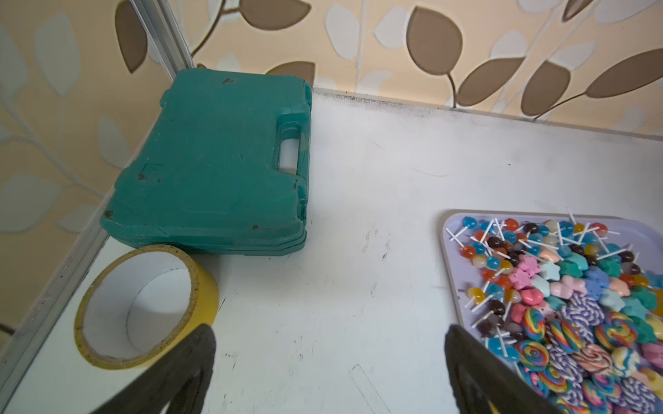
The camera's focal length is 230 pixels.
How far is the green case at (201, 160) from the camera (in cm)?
24.6
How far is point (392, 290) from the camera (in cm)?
25.8
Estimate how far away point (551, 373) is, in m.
0.22
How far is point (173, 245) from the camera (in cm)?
22.6
